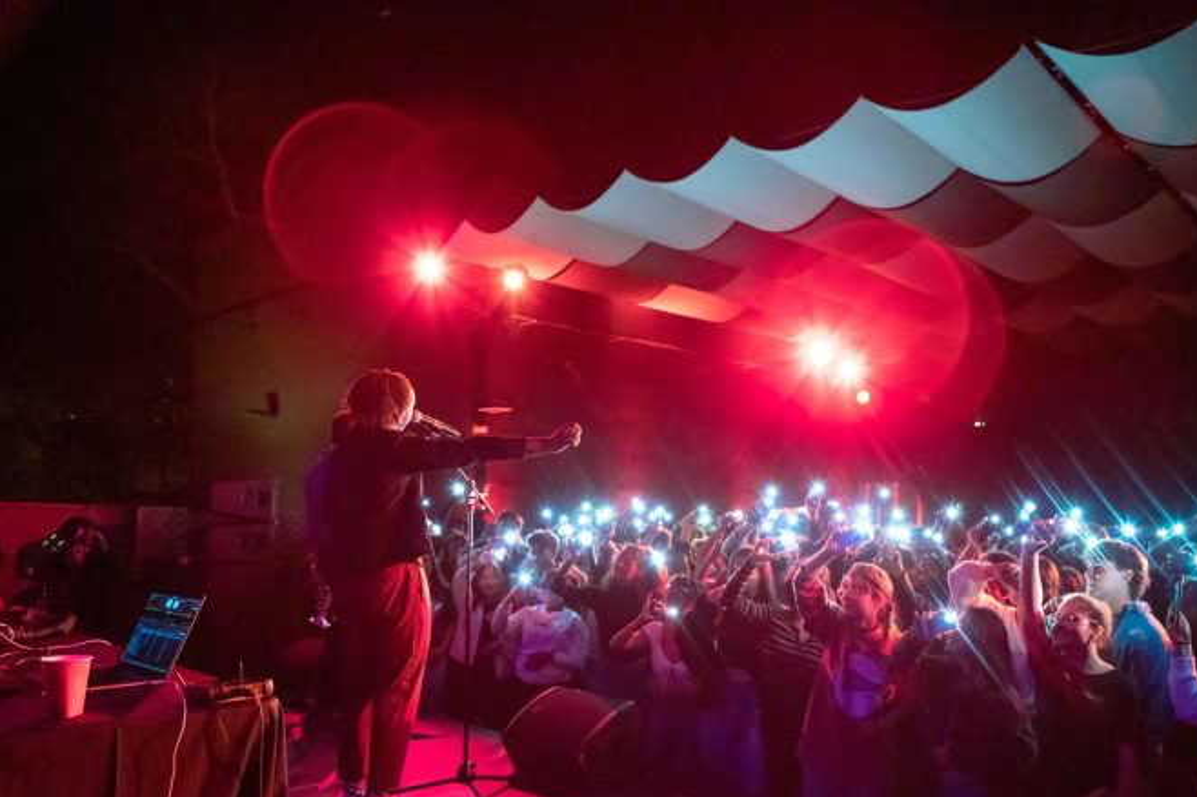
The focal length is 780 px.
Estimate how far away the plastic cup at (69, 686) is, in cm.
189.0
